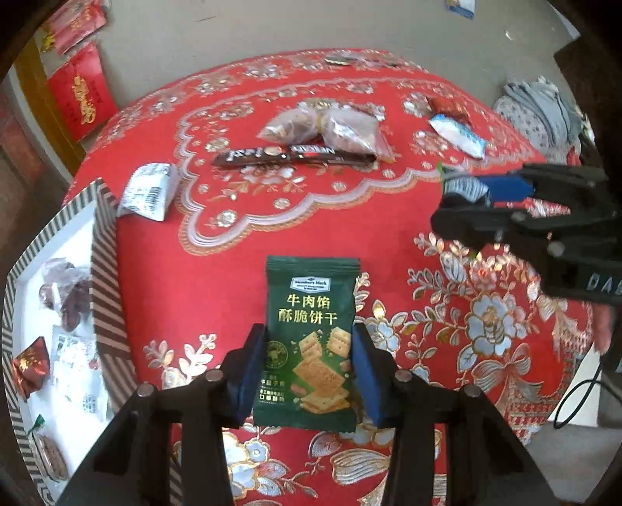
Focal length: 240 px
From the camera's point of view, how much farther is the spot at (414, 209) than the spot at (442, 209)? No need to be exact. 7 cm
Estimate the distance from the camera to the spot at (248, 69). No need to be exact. 37 cm
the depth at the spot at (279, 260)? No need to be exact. 13 cm
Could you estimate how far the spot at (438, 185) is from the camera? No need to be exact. 19 cm
